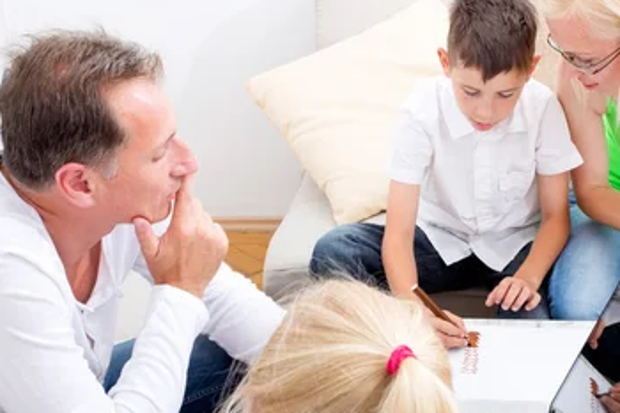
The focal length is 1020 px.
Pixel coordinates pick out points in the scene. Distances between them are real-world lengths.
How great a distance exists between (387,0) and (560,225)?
88cm

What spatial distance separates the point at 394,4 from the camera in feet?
8.17

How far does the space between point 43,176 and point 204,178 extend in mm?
1747

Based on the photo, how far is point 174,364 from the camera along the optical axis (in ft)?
4.34

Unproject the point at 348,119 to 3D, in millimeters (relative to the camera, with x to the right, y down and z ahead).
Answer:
(86, -194, 2287)

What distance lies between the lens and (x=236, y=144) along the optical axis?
116 inches

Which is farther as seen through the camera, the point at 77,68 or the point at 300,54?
the point at 300,54

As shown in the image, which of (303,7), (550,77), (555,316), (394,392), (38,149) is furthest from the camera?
(303,7)

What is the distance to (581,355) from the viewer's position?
1.25 meters

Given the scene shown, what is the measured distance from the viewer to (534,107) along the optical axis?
1.84 meters

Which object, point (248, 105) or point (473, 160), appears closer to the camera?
point (473, 160)

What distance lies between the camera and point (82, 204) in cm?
129

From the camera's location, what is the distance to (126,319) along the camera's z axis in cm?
189

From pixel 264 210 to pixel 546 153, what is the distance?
1.33 metres

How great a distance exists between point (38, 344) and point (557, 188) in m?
1.02

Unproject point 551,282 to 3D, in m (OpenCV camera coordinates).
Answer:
(0.44, 0.14, 1.84)

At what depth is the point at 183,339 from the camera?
135cm

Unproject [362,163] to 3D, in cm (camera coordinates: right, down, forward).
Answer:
(11, -9, 219)

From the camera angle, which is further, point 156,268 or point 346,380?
point 156,268

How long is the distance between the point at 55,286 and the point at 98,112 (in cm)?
21

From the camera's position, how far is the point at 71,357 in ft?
4.03

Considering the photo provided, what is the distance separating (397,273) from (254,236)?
1.24 meters

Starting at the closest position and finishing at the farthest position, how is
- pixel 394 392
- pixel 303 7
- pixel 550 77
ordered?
pixel 394 392
pixel 550 77
pixel 303 7
